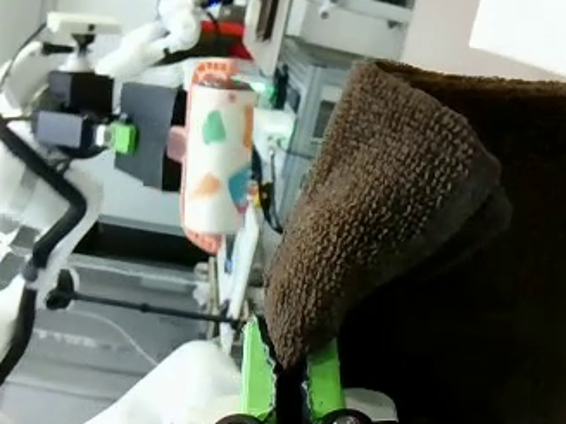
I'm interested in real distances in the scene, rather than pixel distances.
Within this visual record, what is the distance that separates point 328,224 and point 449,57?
0.61 meters

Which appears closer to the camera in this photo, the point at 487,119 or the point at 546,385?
the point at 487,119

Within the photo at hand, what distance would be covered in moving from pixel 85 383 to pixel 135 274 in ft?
4.38

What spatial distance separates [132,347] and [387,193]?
4682mm

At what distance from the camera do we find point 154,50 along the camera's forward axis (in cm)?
209.3

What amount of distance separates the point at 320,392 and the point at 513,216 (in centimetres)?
6.1

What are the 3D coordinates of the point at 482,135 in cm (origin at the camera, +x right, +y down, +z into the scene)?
(4.4, -1.6, 13.2)

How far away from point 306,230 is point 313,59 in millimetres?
2146

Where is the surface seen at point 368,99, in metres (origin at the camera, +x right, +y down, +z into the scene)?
(0.018, -0.023, 0.126)

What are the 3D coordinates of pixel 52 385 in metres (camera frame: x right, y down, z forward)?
(-1.610, 1.237, 4.119)

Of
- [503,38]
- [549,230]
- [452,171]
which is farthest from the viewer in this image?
[503,38]

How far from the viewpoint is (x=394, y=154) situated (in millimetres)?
120

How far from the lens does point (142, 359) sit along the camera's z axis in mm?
4474

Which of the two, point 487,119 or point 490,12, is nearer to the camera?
point 487,119

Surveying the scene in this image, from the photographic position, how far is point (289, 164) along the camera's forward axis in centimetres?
214.2

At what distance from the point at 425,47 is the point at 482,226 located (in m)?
0.67

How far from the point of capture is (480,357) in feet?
0.48

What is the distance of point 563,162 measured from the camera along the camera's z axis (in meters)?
0.14

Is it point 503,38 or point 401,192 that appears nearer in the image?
point 401,192

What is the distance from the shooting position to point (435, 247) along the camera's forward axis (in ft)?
0.40

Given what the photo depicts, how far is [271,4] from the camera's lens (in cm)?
200.9

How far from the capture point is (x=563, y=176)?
136 millimetres

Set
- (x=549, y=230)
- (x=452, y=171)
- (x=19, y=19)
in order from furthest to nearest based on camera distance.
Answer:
(x=19, y=19)
(x=549, y=230)
(x=452, y=171)
